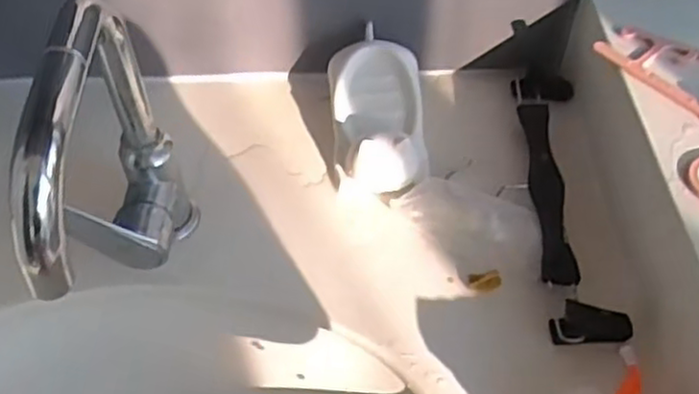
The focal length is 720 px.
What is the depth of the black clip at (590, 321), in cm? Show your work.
Endpoints: (548, 326), (631, 322)
True span: about 6.0 cm
Apparent span = sqrt((631 - 548)^2 + (326 - 322)^2) = 83 px
Distance from the camera = focal length * true span / apparent span = 720 * 6.0 / 83 = 52.0 cm
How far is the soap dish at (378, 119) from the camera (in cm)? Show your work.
Endpoints: (368, 22), (386, 197)
True span: about 15.3 cm
Apparent span = sqrt((386 - 368)^2 + (197 - 22)^2) = 176 px
Distance from the camera = focal length * true span / apparent span = 720 * 15.3 / 176 = 62.6 cm
